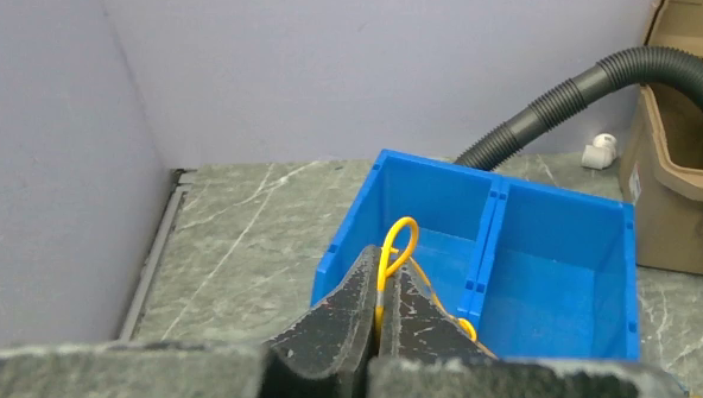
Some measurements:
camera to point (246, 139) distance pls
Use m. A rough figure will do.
0.80 m
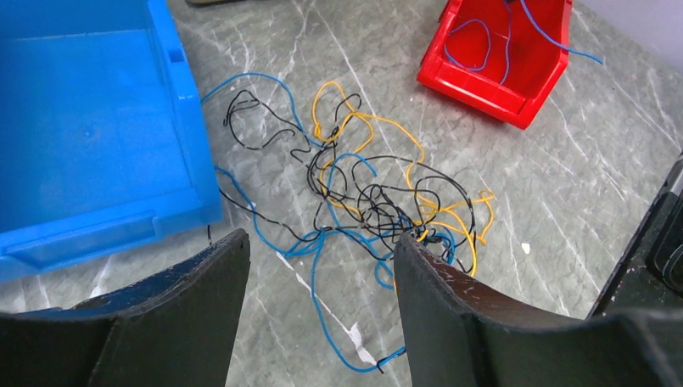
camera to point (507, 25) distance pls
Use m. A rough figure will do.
0.45 m
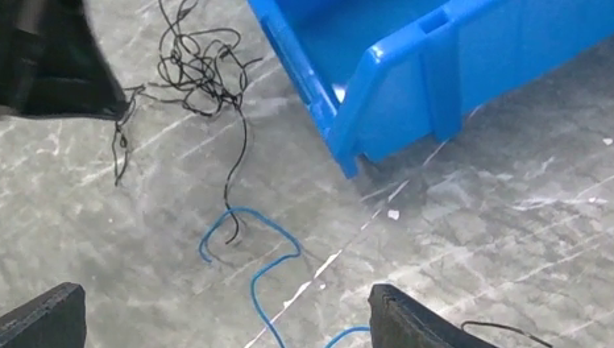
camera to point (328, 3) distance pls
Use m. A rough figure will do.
0.42 m
